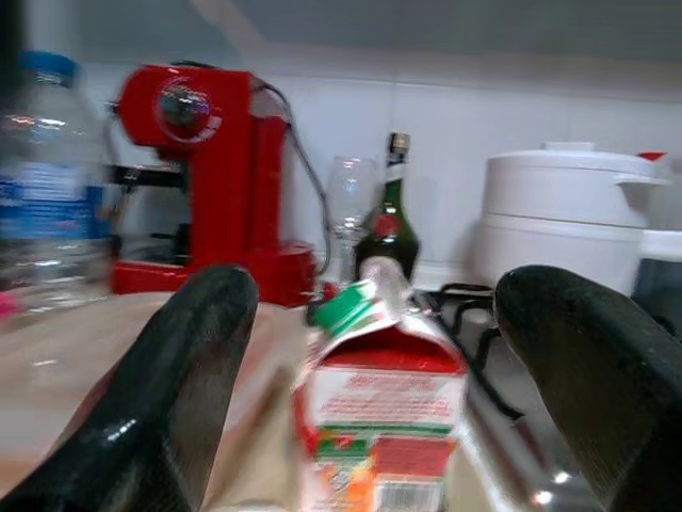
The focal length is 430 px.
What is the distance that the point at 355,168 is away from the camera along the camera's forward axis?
0.58 metres

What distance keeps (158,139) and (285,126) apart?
0.16m

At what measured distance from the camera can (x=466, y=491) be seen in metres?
0.22

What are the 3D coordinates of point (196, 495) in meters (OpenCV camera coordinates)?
(-0.023, 0.040, 0.069)

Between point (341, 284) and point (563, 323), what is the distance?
552mm

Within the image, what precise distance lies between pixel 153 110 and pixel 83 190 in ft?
0.88

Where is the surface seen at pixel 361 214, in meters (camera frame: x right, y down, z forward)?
(0.032, -0.052, 0.619)

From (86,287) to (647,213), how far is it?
21.96 inches

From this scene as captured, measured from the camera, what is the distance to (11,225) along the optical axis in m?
0.27

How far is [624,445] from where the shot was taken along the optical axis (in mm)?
64

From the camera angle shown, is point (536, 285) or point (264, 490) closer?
point (536, 285)

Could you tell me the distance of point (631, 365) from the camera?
0.06 meters

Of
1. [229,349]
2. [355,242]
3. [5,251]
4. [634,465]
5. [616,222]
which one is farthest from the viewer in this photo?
[355,242]

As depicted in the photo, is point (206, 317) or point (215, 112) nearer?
point (206, 317)

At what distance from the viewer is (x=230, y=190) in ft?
1.69

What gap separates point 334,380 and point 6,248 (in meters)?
0.23

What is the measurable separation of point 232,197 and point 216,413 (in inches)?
18.14

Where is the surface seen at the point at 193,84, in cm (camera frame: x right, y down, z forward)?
(-17.0, -19.4, 49.8)

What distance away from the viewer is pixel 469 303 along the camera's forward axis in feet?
1.58

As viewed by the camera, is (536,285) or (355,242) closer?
(536,285)

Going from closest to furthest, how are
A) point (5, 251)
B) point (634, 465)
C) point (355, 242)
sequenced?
point (634, 465) < point (5, 251) < point (355, 242)

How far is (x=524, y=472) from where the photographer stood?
228 mm

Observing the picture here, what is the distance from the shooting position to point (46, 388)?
0.21 metres
